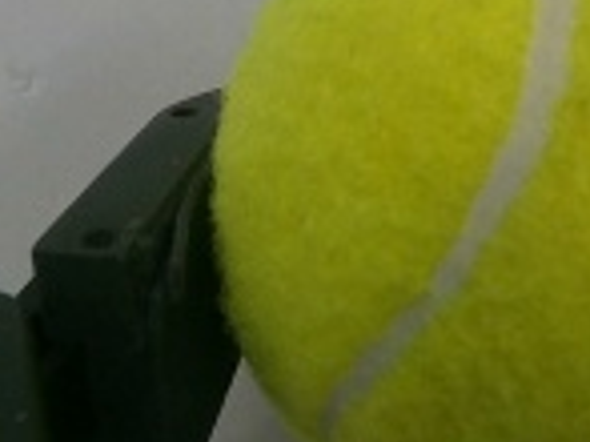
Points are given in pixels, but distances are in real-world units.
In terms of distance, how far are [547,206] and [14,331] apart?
0.044 metres

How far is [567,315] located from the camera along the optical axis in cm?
5.0

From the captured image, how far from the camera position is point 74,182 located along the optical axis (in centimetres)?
14.3

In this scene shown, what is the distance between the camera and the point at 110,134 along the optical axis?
145 mm

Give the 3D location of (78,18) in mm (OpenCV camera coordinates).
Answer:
(-35, -34, 150)

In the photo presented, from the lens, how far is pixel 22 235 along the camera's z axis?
0.464ft

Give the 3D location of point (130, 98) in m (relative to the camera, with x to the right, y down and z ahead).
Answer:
(-0.026, -0.020, 0.147)

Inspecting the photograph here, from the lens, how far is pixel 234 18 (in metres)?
0.150

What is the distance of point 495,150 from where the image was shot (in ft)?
0.166

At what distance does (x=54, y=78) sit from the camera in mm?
148

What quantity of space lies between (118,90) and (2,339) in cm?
8.0

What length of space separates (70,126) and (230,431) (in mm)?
54

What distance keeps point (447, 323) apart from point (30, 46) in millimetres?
114

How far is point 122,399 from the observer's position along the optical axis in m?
0.076

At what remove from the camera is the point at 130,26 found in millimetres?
150

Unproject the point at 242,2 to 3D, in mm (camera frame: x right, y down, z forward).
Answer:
(-9, -37, 150)

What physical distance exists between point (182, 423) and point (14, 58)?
89 millimetres
